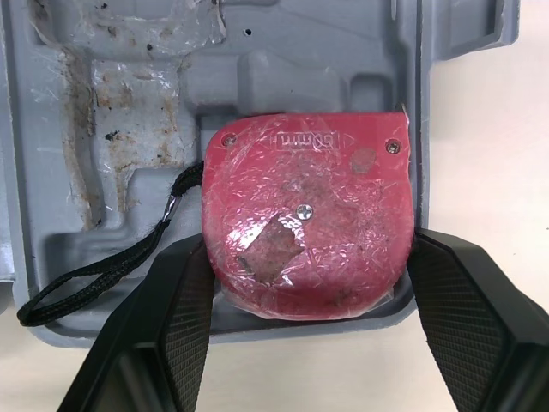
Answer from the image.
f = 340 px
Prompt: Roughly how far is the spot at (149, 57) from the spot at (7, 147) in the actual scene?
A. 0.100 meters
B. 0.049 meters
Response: B

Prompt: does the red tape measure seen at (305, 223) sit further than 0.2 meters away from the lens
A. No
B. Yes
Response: A

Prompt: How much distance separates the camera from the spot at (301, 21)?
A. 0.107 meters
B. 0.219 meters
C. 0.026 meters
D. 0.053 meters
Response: A

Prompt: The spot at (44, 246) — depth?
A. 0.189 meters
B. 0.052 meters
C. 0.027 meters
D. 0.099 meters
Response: D

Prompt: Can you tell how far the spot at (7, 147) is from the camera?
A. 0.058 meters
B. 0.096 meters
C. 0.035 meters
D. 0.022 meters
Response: B

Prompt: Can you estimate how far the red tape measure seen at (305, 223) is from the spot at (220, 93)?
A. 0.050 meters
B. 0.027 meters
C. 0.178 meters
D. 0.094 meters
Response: A

